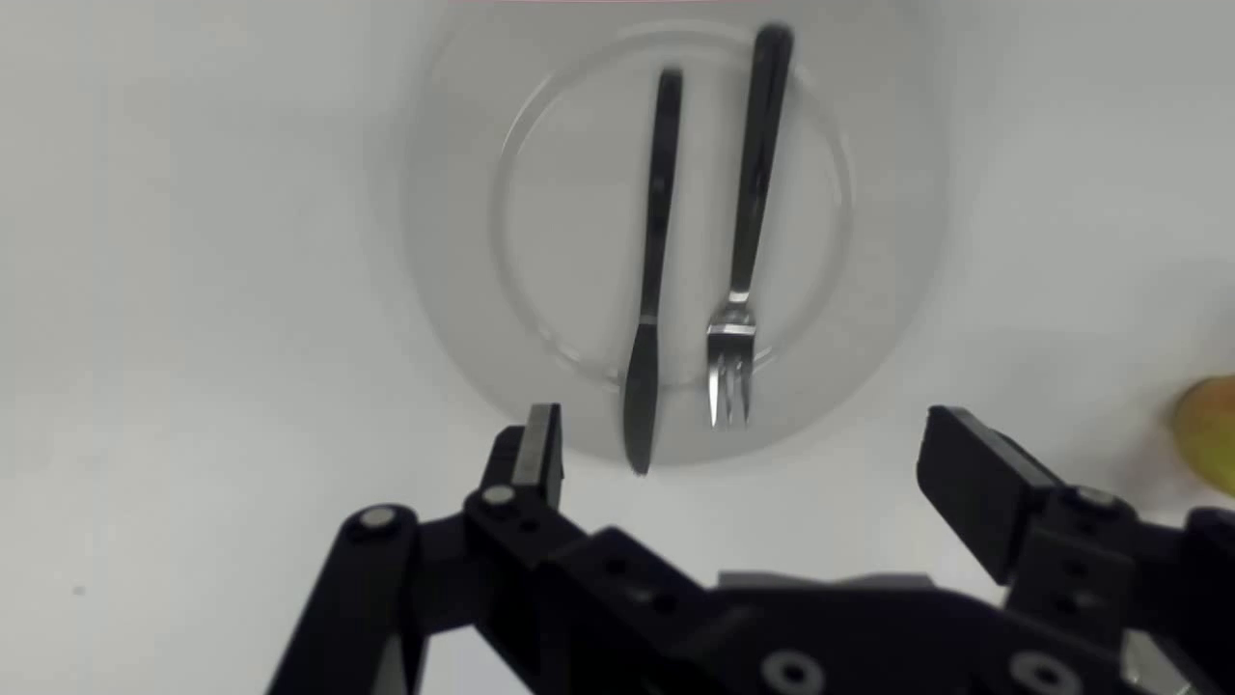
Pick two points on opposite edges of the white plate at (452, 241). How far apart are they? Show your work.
True size ≈ 25.9 cm
Edge pixels: (406, 241), (943, 235)
Size in pixels = √((943 - 406)² + (241 - 235)²) = 537 px
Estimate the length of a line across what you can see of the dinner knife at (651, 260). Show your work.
True size ≈ 21.3 cm
Edge pixels: (634, 471), (667, 69)
Size in pixels = √((667 - 634)² + (471 - 69)²) = 403 px
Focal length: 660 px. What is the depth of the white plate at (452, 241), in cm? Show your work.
Distance = focal length × true size / size in pixels = 660 × 25.9 / 537 = 31.8 cm
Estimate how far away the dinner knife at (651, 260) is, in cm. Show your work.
Distance = focal length × true size / size in pixels = 660 × 21.3 / 403 = 34.9 cm
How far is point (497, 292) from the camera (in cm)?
34.0
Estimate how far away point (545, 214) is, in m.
0.328
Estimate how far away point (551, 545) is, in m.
0.101
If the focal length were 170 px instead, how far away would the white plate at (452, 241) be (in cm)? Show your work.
Distance = focal length × true size / size in pixels = 170 × 25.9 / 537 = 8.2 cm
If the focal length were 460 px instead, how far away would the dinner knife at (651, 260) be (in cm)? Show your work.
Distance = focal length × true size / size in pixels = 460 × 21.3 / 403 = 24.3 cm
